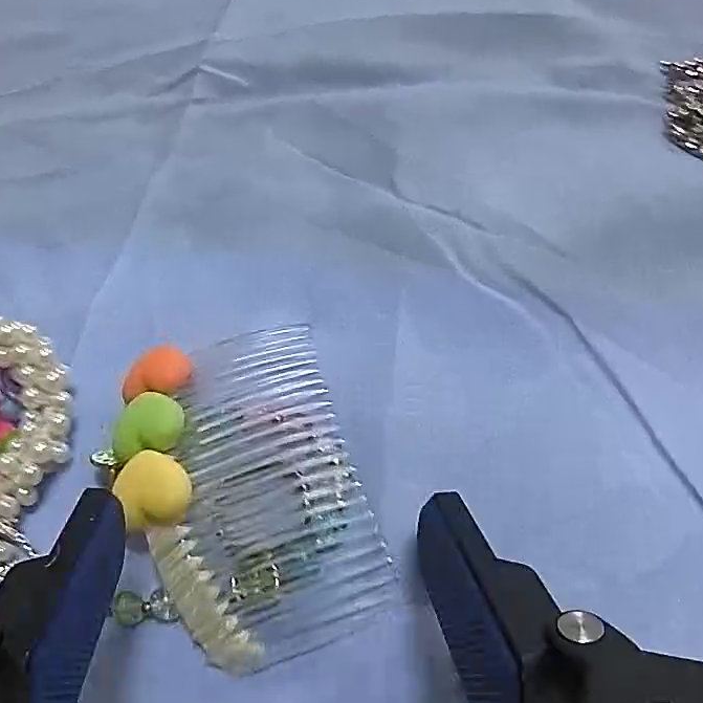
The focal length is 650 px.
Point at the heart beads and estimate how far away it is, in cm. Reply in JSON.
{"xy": [153, 430], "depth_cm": 14.2}
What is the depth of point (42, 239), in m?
0.214
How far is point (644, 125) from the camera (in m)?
0.172
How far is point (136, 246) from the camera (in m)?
0.198
